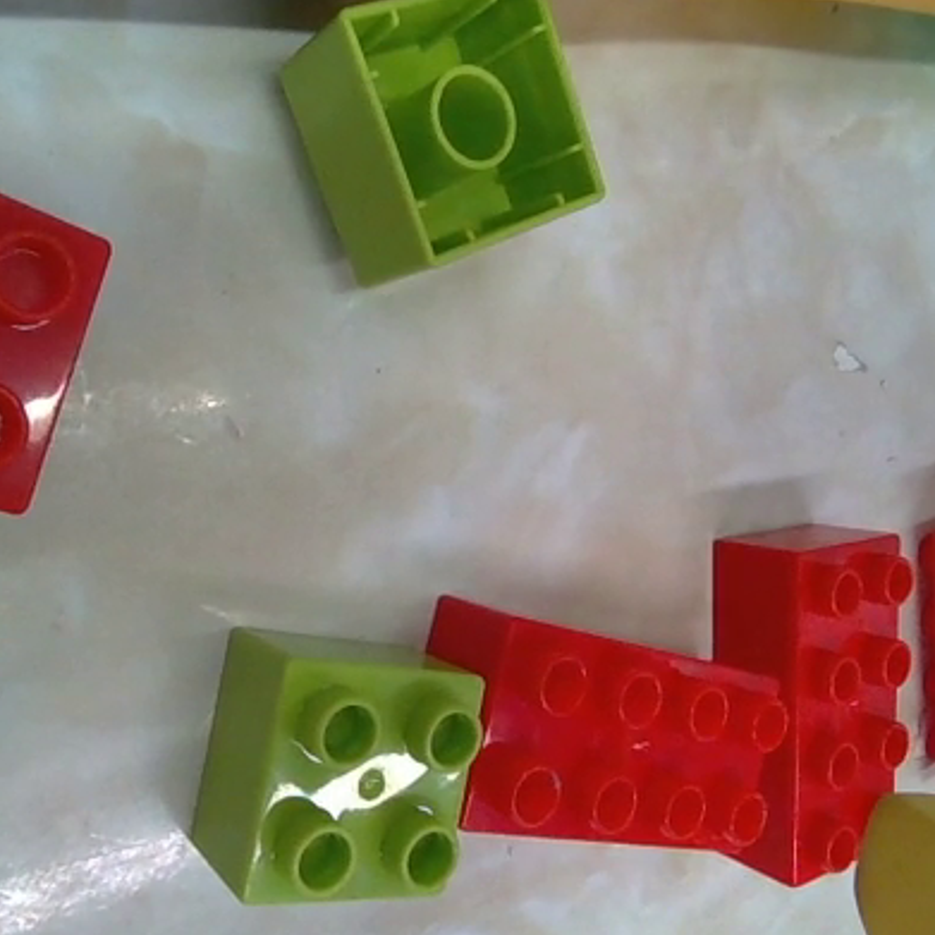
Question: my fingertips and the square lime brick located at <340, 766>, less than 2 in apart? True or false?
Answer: True.

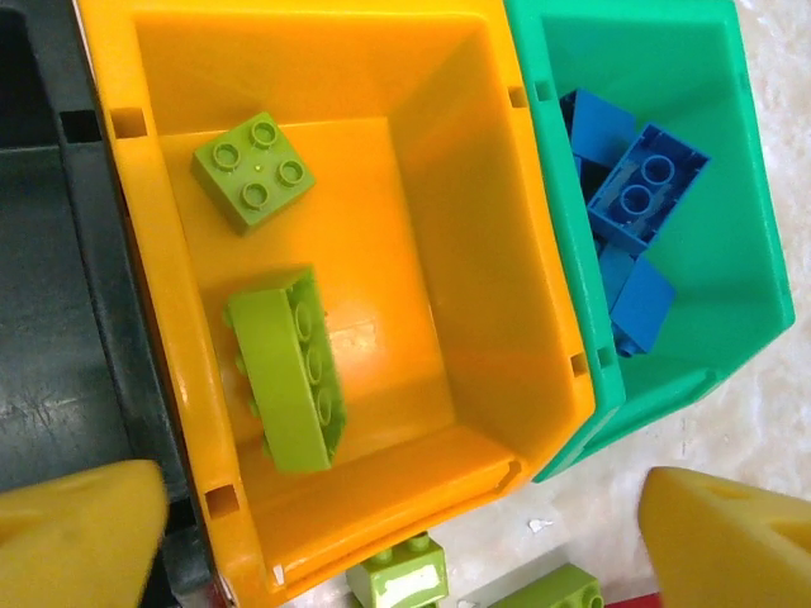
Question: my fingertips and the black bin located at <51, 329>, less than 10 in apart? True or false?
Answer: True.

